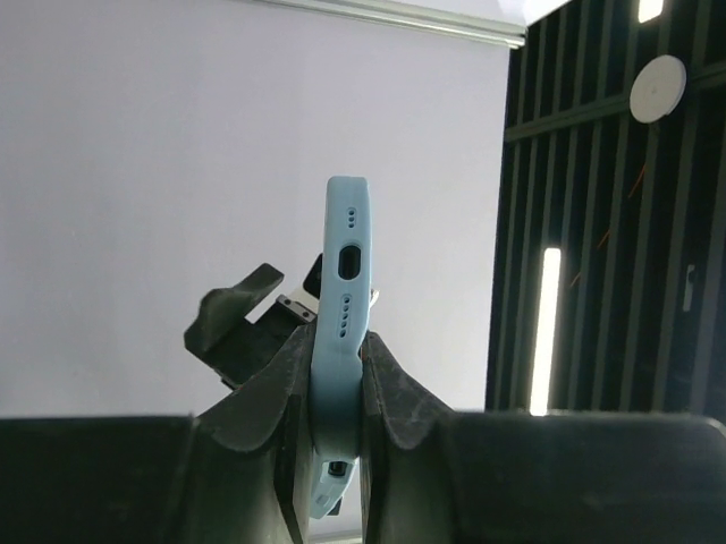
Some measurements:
i need the depth for pixel (328,173)
Answer: 0.90 m.
i need the depth for pixel (582,95)
Answer: 2.39 m.
i need the depth for the case located at (345,273)
Answer: 0.13 m.
